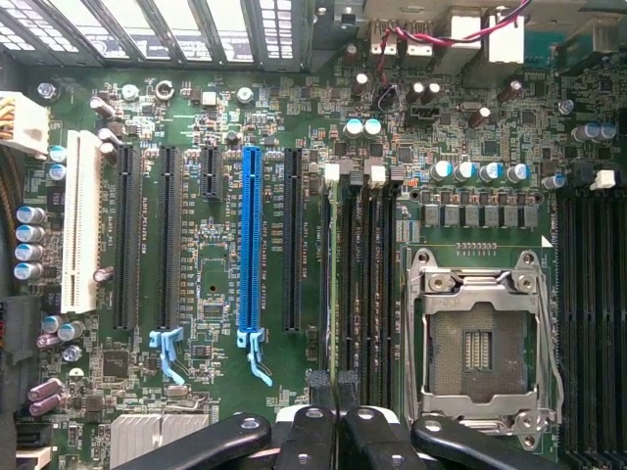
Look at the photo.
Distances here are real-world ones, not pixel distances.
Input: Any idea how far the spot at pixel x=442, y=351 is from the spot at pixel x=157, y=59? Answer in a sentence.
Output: The actual distance between the spot at pixel x=442, y=351 and the spot at pixel x=157, y=59 is close to 20.7 cm.
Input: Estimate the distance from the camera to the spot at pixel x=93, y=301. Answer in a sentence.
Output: The distance from the camera to the spot at pixel x=93, y=301 comes out to 18.9 cm.
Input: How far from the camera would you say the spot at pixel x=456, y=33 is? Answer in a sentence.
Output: In camera coordinates, the spot at pixel x=456, y=33 has a depth of 17.8 cm.
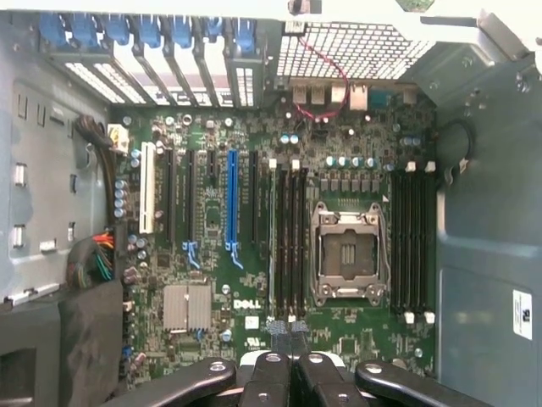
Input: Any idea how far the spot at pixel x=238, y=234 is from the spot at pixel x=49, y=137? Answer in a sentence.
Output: The actual distance between the spot at pixel x=238, y=234 and the spot at pixel x=49, y=137 is close to 17.8 cm.
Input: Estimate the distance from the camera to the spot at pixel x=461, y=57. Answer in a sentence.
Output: The distance from the camera to the spot at pixel x=461, y=57 comes out to 23.3 cm.
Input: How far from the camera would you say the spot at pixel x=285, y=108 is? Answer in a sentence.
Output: In camera coordinates, the spot at pixel x=285, y=108 has a depth of 34.0 cm.
